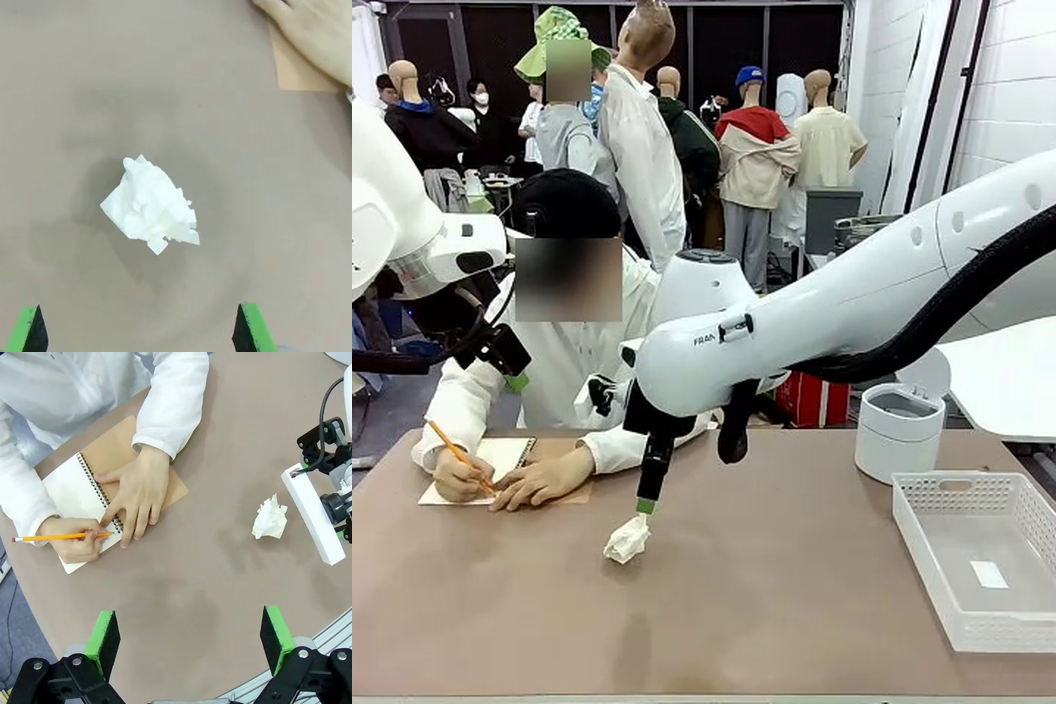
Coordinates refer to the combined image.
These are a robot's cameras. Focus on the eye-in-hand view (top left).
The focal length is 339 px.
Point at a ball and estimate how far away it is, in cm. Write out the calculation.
Location: (148, 216)
Opposite edges: (126, 236), (175, 187)
Apparent span = √((175 - 126)² + (236 - 187)²) = 69 px
True span ≈ 4.6 cm
Depth = focal length × true span / apparent span = 339 × 4.6 / 69 = 22.6 cm
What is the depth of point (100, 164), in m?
0.256
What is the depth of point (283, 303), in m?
0.292
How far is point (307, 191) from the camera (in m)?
0.276
